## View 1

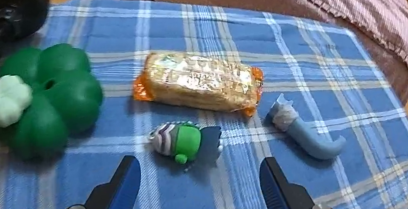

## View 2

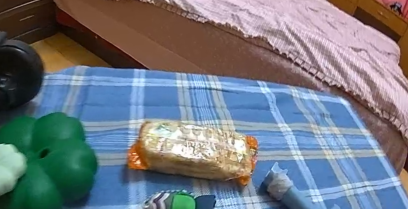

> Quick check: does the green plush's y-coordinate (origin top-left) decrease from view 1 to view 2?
no
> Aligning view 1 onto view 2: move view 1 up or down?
down
